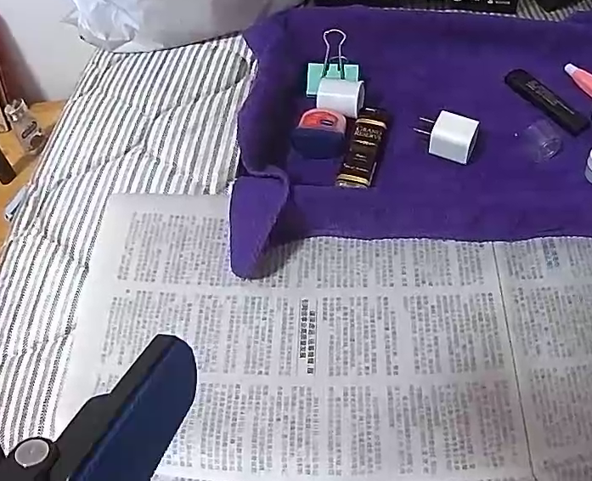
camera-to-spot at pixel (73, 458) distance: 75 mm
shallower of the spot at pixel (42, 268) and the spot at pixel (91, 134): The spot at pixel (42, 268)
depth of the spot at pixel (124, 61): 473 mm
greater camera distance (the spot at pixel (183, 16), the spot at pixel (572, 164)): The spot at pixel (183, 16)
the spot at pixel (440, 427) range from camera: 258 mm
